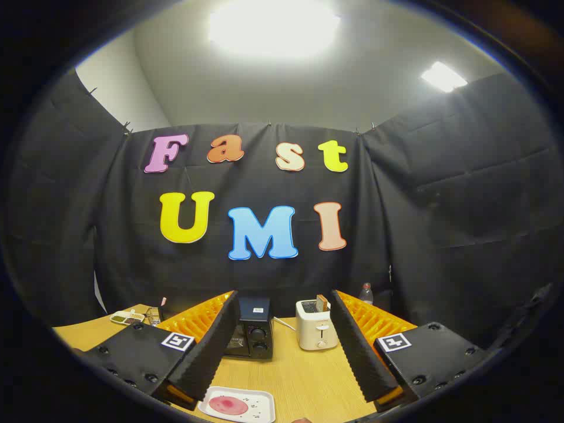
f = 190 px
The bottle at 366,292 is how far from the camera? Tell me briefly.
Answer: I'd say 24 in.
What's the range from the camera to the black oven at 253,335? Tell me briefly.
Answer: The camera is 15 in from the black oven at 253,335.
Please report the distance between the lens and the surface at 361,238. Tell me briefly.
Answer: Somewhere near 40 in.
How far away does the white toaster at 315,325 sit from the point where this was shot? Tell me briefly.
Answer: The depth is 18 in.
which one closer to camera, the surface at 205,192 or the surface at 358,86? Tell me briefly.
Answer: The closer one is the surface at 205,192.
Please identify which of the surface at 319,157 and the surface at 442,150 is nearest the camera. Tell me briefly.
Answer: The surface at 442,150.
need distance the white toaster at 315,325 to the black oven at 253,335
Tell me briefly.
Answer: About 7 in apart.
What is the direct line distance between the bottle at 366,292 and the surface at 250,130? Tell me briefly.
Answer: Roughly 51 in in a straight line.
